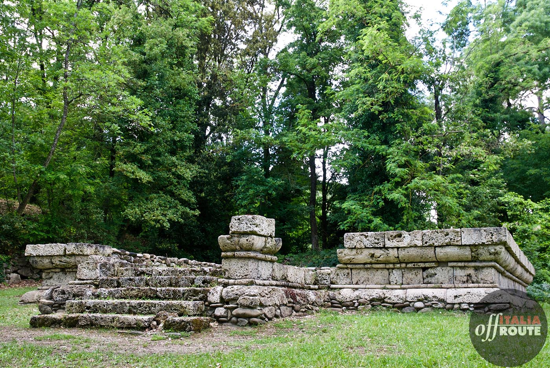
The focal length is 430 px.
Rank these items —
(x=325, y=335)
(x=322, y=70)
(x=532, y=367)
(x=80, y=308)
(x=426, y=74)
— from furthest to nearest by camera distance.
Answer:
(x=322, y=70), (x=426, y=74), (x=80, y=308), (x=325, y=335), (x=532, y=367)

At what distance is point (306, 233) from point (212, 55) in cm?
1184

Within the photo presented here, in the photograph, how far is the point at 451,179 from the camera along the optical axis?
63.3 feet

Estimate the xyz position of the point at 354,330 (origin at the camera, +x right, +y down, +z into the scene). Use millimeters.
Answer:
(1198, 2223, 6465)

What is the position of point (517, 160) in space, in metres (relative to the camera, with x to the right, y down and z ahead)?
(12.41, -1.18, 21.83)

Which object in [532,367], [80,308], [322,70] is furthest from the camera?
[322,70]

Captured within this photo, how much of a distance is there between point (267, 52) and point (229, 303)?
20.9m

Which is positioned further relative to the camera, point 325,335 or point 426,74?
point 426,74

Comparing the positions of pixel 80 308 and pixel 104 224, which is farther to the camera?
pixel 104 224

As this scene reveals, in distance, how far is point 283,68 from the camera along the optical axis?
891 inches

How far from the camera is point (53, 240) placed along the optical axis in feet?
56.4

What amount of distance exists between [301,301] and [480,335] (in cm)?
351

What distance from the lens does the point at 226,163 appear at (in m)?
22.6

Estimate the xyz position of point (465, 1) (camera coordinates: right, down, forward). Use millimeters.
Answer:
(9166, -8779, 20531)

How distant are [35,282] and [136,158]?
6.48 metres

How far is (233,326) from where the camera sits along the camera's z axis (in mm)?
6797

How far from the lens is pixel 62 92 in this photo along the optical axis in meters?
16.5

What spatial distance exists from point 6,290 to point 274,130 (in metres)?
14.0

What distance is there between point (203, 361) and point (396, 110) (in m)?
14.2

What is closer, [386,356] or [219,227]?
[386,356]

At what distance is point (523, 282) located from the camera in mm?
11758

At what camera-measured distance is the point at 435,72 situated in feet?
68.1

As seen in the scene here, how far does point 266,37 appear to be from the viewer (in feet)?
81.5
